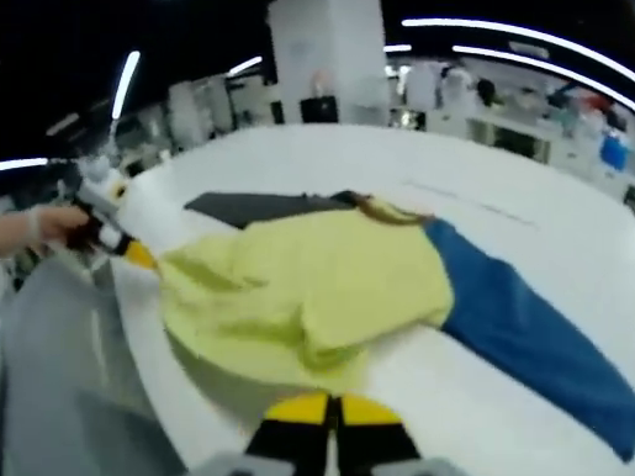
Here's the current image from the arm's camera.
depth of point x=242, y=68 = 4.756 m
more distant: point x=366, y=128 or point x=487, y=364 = point x=366, y=128
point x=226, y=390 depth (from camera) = 0.193 m
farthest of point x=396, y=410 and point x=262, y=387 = point x=262, y=387
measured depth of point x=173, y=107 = 4.651 m
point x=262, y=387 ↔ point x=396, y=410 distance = 0.115 m
